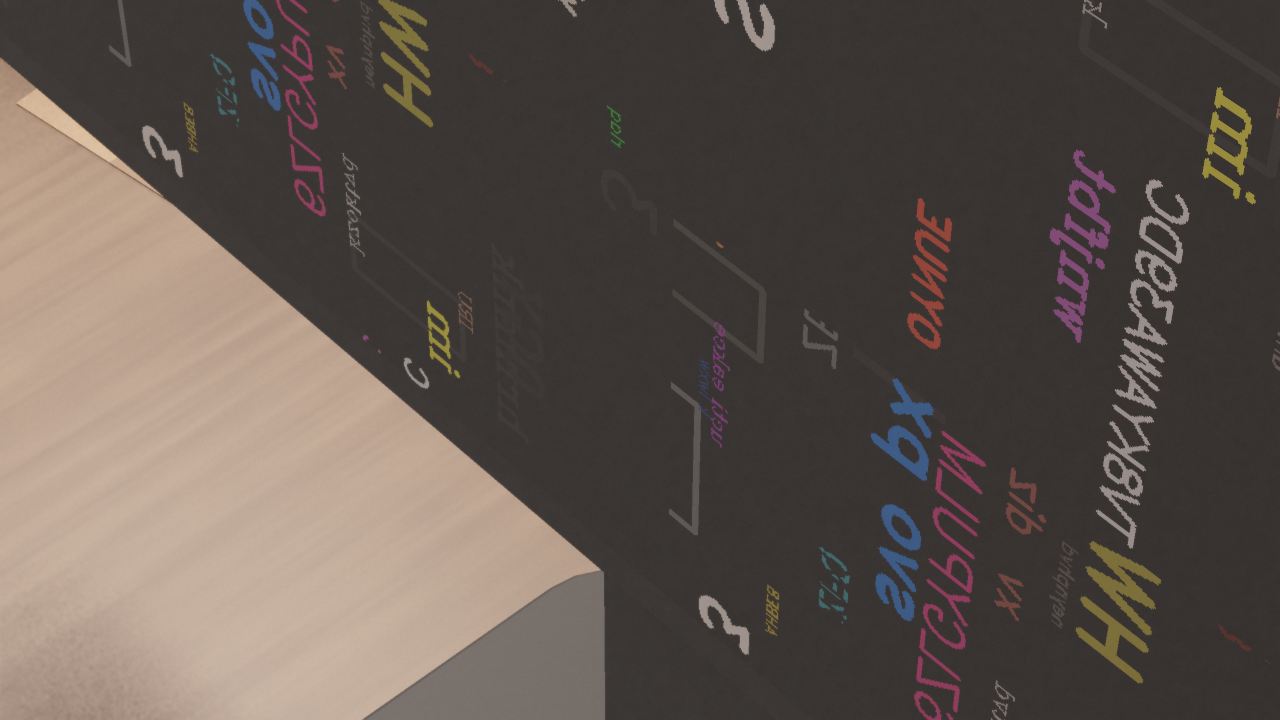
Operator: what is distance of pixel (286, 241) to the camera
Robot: Approximately 0.771 m.
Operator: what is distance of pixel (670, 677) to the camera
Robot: Approximately 0.759 m.
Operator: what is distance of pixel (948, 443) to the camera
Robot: Approximately 0.601 m.
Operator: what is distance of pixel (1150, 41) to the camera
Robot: Approximately 0.502 m.
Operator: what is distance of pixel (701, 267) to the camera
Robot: Approximately 0.636 m.
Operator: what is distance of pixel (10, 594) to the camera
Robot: Approximately 0.923 m.
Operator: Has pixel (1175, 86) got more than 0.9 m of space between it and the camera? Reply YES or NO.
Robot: NO.
